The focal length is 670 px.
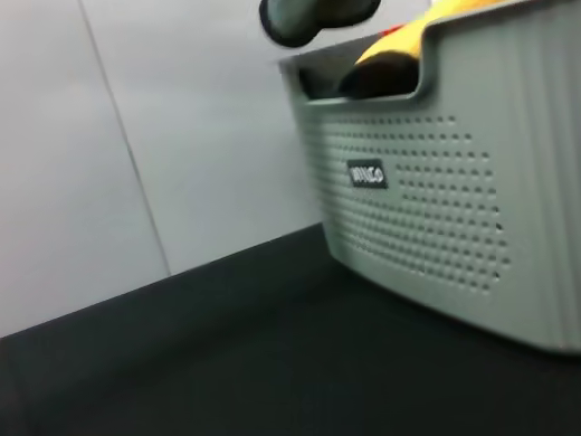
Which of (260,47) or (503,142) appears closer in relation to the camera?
(503,142)

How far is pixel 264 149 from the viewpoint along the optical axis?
0.748 m

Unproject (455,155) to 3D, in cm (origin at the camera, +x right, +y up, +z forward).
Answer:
(9.4, 3.5, 38.6)

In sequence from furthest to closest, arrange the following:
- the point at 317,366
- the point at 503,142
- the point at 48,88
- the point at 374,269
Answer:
the point at 48,88 > the point at 374,269 > the point at 317,366 > the point at 503,142

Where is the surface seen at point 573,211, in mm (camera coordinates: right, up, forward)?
(141, 3, 339)

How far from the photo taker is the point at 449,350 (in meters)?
0.431

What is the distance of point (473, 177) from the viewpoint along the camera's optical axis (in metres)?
0.380

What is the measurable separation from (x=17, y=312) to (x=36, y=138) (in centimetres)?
17.4

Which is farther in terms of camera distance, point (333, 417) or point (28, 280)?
point (28, 280)

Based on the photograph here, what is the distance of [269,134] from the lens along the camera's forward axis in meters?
0.748

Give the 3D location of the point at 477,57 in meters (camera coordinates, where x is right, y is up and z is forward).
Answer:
(0.094, 0.080, 0.341)

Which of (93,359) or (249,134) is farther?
(249,134)

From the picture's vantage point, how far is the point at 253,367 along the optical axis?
0.470 metres

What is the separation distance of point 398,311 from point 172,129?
329 millimetres

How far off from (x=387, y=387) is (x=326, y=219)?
224 millimetres

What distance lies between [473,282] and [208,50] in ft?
1.359

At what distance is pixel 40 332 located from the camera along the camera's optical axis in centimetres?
65.3

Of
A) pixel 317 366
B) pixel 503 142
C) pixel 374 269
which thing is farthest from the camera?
pixel 374 269

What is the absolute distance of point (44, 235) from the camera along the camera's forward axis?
0.676 metres

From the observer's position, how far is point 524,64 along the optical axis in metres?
0.323

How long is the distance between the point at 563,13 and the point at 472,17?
4.4 centimetres

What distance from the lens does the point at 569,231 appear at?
34.5 centimetres

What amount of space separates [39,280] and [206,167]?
0.203m
